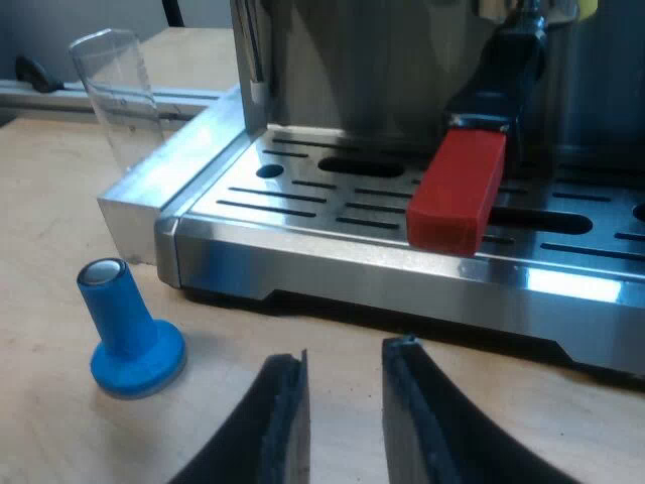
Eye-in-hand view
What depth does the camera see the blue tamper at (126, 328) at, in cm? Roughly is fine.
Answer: About 32 cm
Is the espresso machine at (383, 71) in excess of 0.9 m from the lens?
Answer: Nope
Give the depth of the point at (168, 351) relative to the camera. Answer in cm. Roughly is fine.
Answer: About 34 cm
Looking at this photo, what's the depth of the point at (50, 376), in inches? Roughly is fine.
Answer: About 14 in
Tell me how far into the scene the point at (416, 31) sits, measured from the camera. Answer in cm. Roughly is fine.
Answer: About 37 cm
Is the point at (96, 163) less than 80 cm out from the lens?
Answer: Yep
